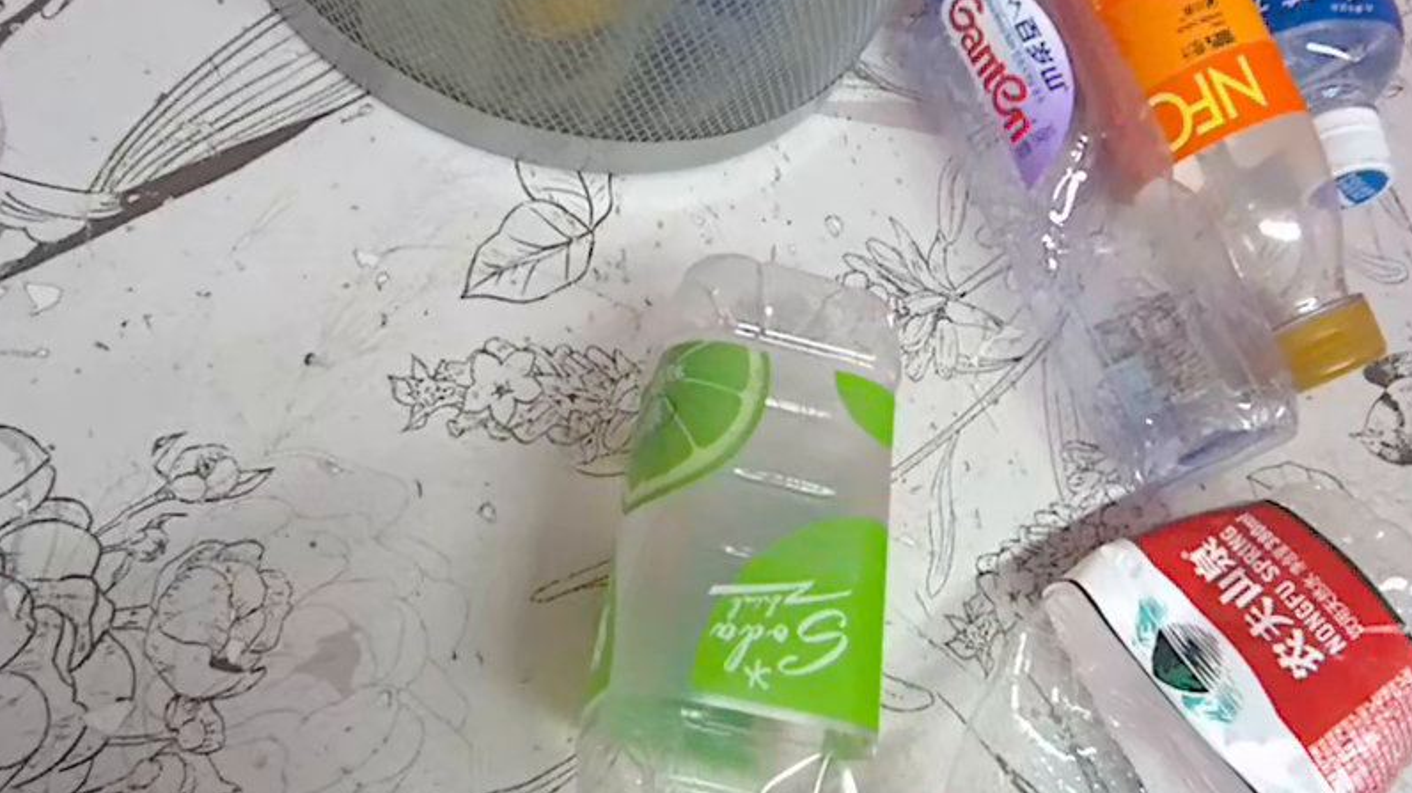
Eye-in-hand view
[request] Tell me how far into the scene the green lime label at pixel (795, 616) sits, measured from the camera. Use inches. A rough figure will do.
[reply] 9
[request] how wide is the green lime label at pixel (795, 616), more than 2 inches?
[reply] No
